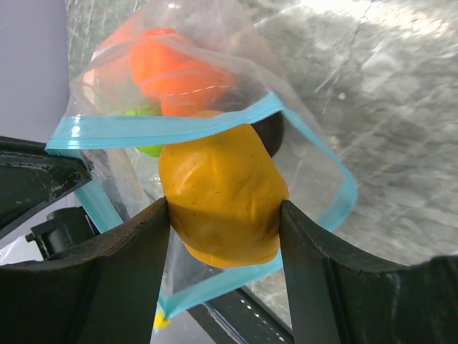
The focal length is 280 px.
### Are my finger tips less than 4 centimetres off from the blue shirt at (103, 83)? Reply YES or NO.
I don't see a blue shirt.

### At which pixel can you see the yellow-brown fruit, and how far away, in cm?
(222, 201), 12.5 centimetres

